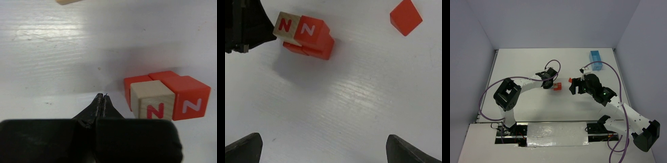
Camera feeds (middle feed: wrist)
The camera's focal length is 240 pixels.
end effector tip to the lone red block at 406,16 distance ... 21.8 centimeters
